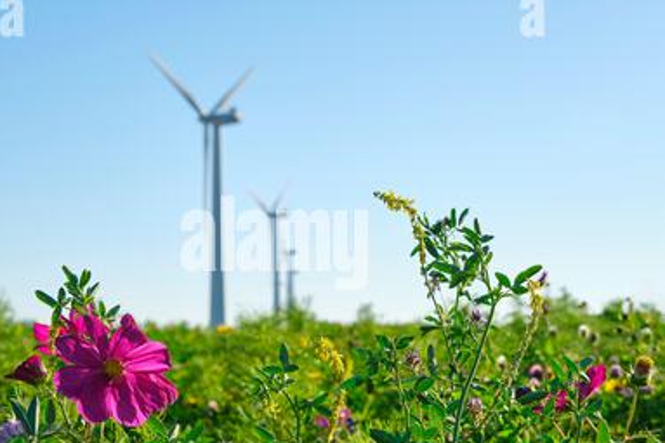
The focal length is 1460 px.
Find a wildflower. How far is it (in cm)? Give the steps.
Position in the image: (113, 372)
Endpoints: (56, 343), (172, 402)
Apparent span = sqrt((172 - 56)^2 + (402 - 343)^2) = 130 px
True span ≈ 8.1 cm
Depth = focal length * true span / apparent span = 1460 * 8.1 / 130 = 91.0 cm
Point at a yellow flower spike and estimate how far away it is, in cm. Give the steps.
Position in the image: (412, 216)
Endpoints: (389, 191), (426, 261)
Apparent span = sqrt((426 - 389)^2 + (261 - 191)^2) = 79 px
True span ≈ 5.0 cm
Depth = focal length * true span / apparent span = 1460 * 5.0 / 79 = 92.4 cm
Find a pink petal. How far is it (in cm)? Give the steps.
Position in the image: (85, 391)
Endpoints: (63, 369), (110, 416)
Apparent span = sqrt((110 - 63)^2 + (416 - 369)^2) = 66 px
True span ≈ 4.1 cm
Depth = focal length * true span / apparent span = 1460 * 4.1 / 66 = 90.7 cm
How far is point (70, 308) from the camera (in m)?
0.942
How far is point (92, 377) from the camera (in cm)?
90.5
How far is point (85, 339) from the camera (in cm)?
91.8
